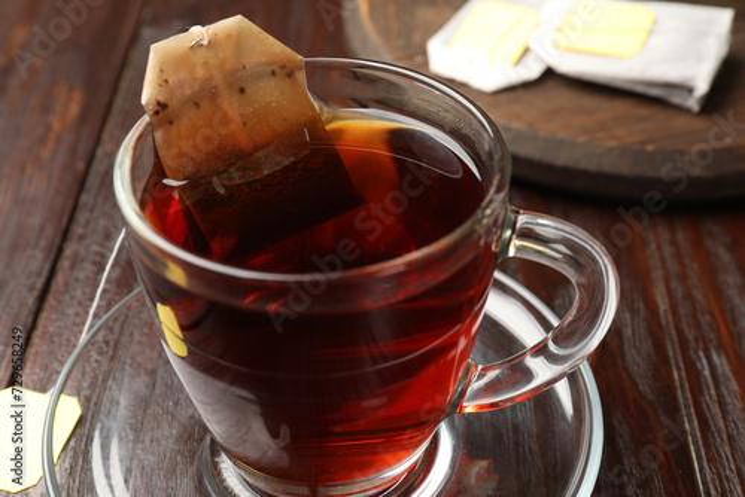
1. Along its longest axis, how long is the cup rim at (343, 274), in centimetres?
7.6 cm
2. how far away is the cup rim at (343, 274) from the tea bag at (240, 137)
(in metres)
0.051 m
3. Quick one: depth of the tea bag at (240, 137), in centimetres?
27.7 cm
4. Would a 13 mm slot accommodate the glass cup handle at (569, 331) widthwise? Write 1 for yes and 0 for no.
0
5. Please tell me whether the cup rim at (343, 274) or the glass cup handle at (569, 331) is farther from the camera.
the glass cup handle
